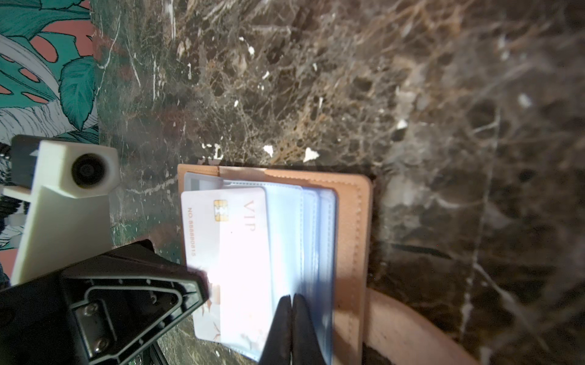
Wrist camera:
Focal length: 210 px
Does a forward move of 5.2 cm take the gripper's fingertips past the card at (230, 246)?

Yes.

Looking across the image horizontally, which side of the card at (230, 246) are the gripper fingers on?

Right.

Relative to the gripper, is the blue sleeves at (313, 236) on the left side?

No.

